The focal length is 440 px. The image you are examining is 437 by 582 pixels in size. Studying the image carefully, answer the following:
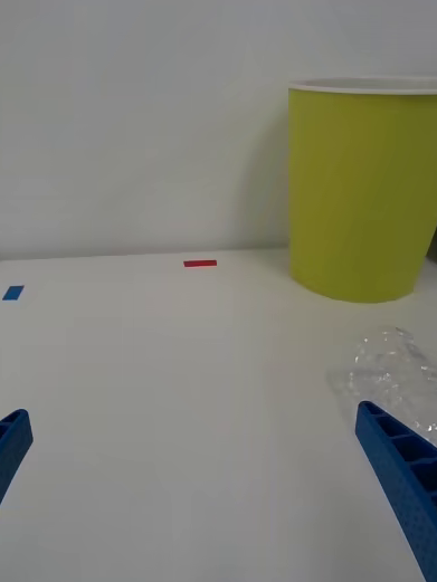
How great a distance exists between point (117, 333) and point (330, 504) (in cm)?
26.7

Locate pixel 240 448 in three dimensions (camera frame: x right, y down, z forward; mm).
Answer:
(16, 117, 325)

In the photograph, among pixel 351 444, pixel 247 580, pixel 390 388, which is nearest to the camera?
pixel 247 580

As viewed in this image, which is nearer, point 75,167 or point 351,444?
point 351,444

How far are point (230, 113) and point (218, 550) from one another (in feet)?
1.637

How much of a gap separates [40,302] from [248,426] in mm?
308

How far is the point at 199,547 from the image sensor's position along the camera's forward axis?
25.8 centimetres

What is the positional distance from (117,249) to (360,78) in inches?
15.60

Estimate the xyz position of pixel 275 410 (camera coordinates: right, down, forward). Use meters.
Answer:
(0.046, 0.098, 0.361)

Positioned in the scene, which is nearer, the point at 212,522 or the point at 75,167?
the point at 212,522

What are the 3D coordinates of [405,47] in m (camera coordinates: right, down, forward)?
(0.235, -0.307, 0.562)

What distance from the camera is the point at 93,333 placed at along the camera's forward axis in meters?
0.460

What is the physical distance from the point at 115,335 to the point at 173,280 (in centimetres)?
13.8

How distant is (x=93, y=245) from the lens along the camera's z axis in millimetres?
636

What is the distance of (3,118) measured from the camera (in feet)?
1.778

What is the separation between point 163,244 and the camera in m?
0.650

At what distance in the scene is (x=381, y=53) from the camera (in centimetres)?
56.2

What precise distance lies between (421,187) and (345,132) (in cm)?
9.9

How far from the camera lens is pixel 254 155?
60.5 centimetres

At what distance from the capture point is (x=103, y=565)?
246mm

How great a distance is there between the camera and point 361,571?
25.1 centimetres

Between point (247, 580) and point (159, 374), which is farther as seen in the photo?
point (159, 374)

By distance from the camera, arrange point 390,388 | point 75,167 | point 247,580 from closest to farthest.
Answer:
point 247,580 → point 390,388 → point 75,167
